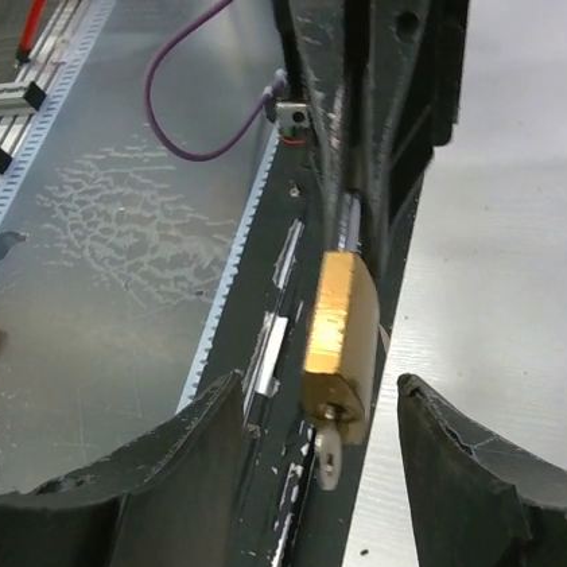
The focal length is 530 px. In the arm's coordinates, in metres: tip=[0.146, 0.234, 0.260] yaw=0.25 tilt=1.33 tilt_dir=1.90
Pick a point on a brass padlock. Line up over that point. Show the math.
Brass padlock: at (344, 329)
Spot straight below the gripper: (320, 384)
Gap right in the picture ≈ 0.011 m
Gap up in the picture ≈ 0.008 m
Picture right, in the arm's axes = (cos(yaw), sin(yaw)) = (cos(0.25), sin(0.25)) = (0.969, 0.247)
Picture up, in the arm's axes = (-sin(yaw), cos(yaw)) = (-0.247, 0.969)
Move = gap right × picture right + gap up × picture up = 0.011 × (0.969, 0.247) + 0.008 × (-0.247, 0.969) = (0.009, 0.010) m
Goal = tip + move = (0.146, 0.234) + (0.009, 0.010) = (0.155, 0.244) m
Length of the move = √(0.009² + 0.010²) = 0.013 m
Lined up to begin with (within 0.02 m)? 0.013 < 0.02, so yes
